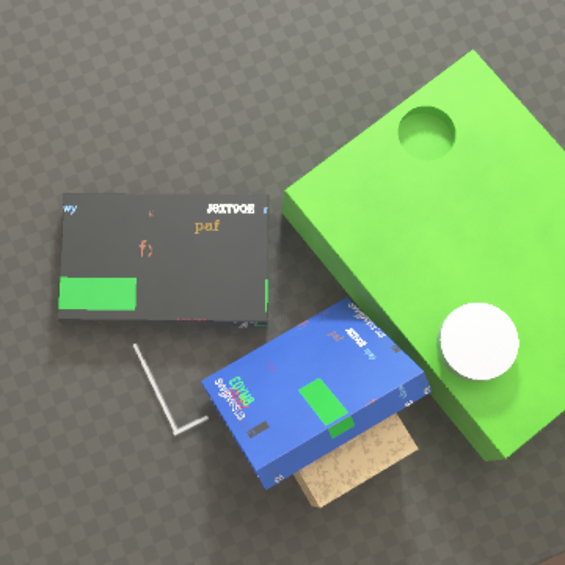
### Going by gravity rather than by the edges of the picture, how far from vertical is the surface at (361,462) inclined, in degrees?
90

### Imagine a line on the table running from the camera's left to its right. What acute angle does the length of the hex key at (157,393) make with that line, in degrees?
63

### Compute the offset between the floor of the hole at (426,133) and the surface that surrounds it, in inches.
0.5

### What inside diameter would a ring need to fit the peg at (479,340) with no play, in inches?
1.9

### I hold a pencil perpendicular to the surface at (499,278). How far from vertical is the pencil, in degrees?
0

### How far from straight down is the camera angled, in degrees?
12

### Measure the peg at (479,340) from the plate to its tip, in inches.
0.5

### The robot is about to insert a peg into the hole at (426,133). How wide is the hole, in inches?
1.5

